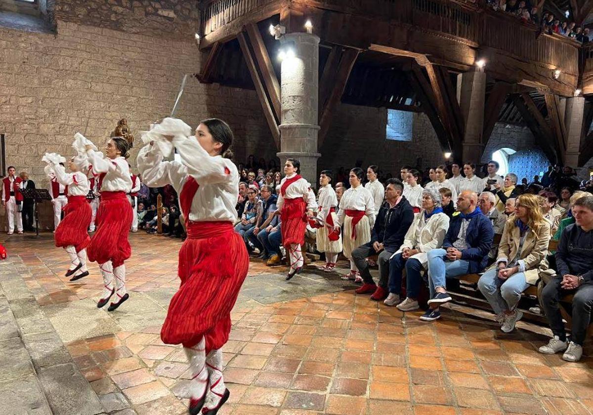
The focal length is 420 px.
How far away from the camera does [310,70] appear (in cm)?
809

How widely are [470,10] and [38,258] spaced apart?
35.9ft

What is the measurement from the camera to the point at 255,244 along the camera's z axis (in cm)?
728

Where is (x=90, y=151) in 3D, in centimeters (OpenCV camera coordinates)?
(-187, -51, 379)

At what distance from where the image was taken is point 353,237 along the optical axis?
18.9 feet

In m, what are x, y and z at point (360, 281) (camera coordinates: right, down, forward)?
(0.83, 0.97, 5.45)

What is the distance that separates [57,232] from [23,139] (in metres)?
6.88

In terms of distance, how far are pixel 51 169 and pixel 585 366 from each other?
6166 mm

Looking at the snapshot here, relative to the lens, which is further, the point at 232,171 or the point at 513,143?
the point at 513,143

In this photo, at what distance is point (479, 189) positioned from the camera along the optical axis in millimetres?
7980

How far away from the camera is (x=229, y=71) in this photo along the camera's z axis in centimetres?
1277

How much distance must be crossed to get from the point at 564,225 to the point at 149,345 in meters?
3.99

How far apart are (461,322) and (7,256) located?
6782 mm

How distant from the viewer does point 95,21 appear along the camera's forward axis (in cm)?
1103

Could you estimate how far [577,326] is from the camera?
10.4 feet

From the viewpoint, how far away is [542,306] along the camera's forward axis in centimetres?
342

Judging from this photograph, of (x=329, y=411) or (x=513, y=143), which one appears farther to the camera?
(x=513, y=143)

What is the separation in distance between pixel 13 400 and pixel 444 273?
11.6 feet

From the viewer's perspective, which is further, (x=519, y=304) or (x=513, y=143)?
(x=513, y=143)

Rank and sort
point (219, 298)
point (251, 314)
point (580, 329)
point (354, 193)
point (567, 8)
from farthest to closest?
point (567, 8), point (354, 193), point (251, 314), point (580, 329), point (219, 298)

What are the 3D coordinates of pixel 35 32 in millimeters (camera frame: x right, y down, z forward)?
(-6447, -4325, 10320)

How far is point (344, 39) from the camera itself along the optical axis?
8.71 m

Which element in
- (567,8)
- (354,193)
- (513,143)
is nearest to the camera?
(354,193)
